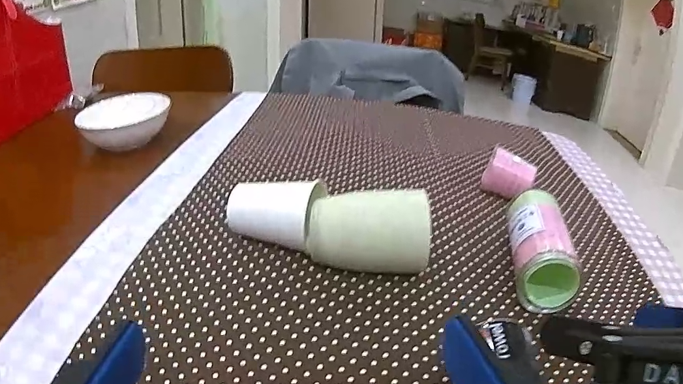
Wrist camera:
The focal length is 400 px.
| the red bag distance from lens | 65.9 centimeters |
| the pale paper cup at pixel (x=261, y=210) depth estimate | 38.3 centimeters |
| width across the pale paper cup at pixel (x=261, y=210) | 5.8 centimeters |
